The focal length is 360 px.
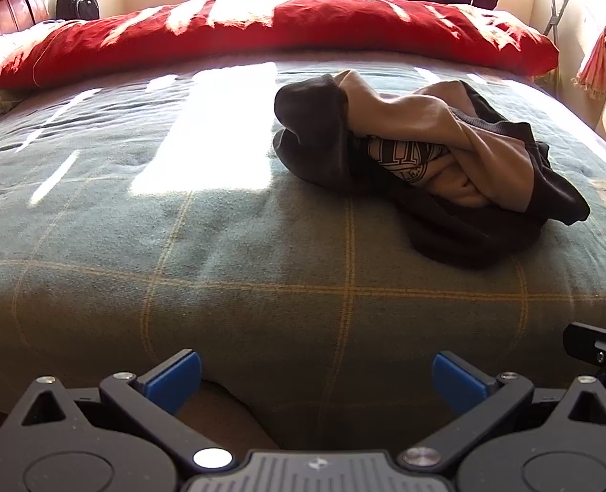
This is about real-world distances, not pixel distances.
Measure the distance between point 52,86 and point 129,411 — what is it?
4.002 feet

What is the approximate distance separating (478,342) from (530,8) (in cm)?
307.3

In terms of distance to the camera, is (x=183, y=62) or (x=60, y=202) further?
(x=183, y=62)

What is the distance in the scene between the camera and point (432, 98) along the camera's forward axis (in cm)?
29.1

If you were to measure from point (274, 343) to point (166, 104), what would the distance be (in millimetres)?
509

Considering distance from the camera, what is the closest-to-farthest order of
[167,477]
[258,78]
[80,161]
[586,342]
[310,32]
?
[167,477], [586,342], [80,161], [258,78], [310,32]

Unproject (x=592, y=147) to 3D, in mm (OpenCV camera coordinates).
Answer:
(553, -202, 500)

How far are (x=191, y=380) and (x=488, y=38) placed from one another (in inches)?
43.35

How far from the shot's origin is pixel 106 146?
460mm

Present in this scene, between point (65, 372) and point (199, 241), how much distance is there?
19.0 cm

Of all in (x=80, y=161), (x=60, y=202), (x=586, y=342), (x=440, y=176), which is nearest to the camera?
(x=586, y=342)

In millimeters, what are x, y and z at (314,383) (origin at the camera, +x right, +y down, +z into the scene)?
(9, 112, 274)

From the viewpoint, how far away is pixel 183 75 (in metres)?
0.725

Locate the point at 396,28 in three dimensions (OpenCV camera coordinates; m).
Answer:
(0.235, -0.574, 0.783)

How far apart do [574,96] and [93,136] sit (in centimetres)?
252.0

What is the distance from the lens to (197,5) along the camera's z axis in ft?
3.031

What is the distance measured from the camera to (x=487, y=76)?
2.515 feet

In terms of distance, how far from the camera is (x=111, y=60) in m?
0.804

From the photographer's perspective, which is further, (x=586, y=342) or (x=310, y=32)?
(x=310, y=32)

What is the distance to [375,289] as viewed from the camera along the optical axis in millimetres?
272

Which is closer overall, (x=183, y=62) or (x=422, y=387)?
(x=422, y=387)

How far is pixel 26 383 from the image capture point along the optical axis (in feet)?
0.929

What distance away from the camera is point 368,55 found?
2.625ft
